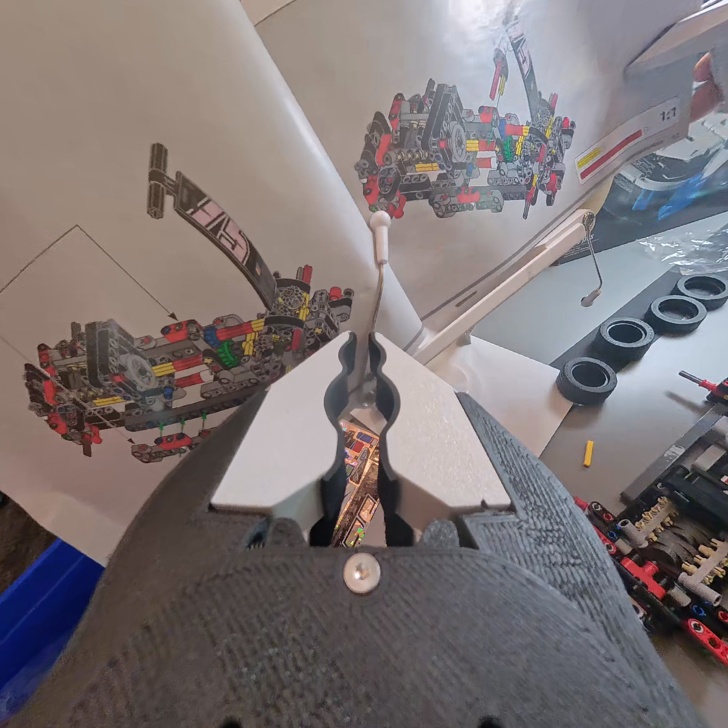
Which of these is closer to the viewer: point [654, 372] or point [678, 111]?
Point [678, 111]
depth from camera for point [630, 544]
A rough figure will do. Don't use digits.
Eight inches
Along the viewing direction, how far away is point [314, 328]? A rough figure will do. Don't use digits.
Six inches
